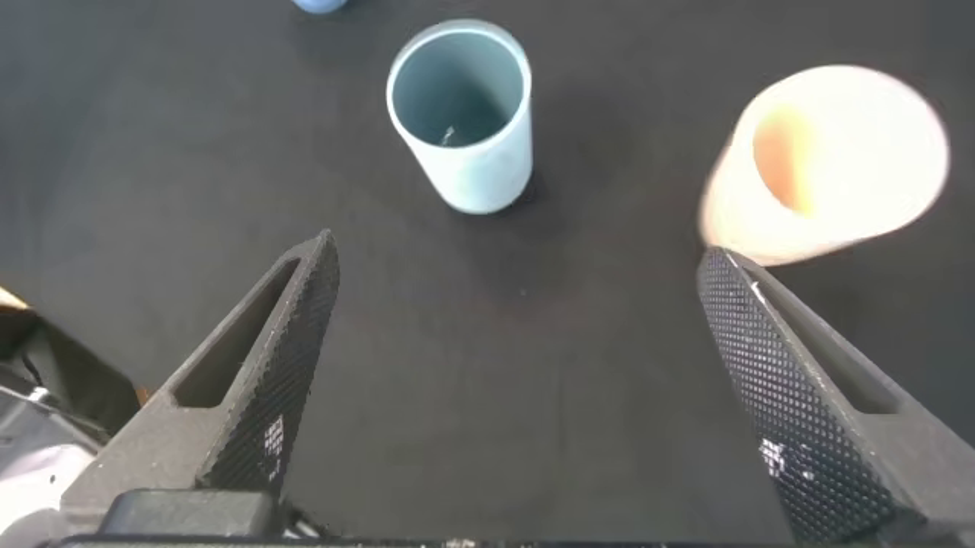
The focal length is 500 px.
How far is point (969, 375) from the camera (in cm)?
28.4
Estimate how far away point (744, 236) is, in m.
0.255
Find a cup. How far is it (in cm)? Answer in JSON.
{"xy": [831, 172], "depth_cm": 25.7}
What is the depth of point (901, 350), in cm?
29.0
